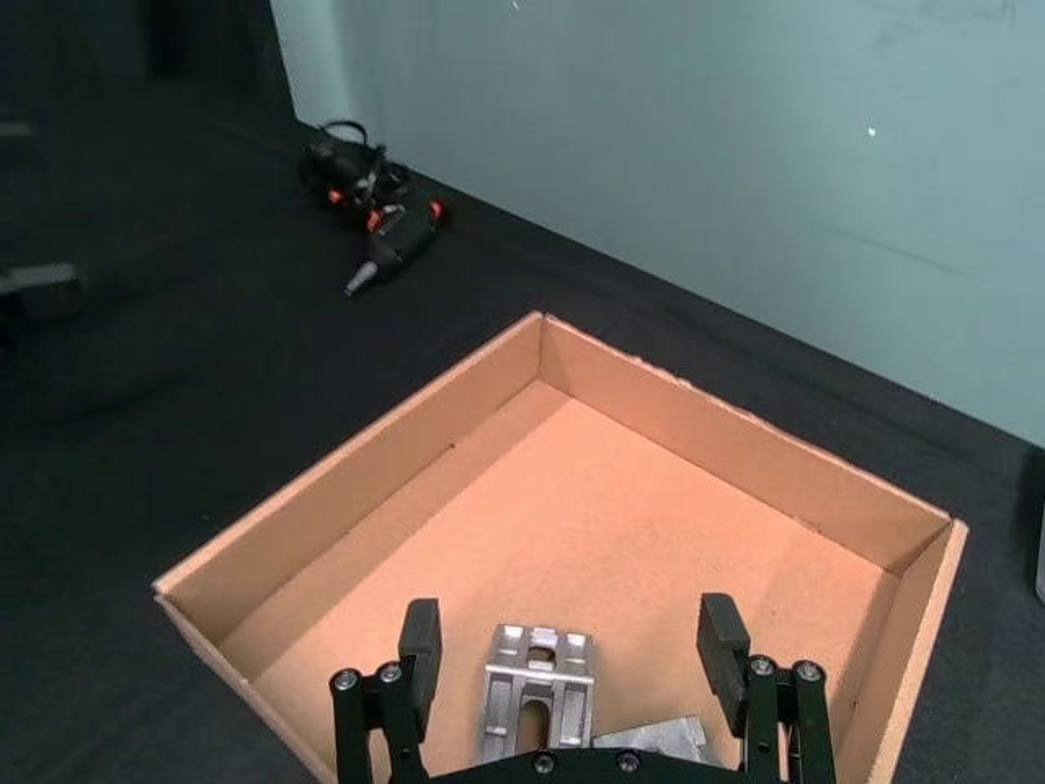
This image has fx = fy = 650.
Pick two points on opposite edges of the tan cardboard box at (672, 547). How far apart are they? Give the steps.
Physical size ≈ 26.2 cm
Edges: (205, 546), (961, 548)
Size in pixels = √((961 − 205)² + (548 − 546)²) = 756 px
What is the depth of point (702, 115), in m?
0.630
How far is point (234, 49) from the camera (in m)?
0.785
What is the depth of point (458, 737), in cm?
20.8
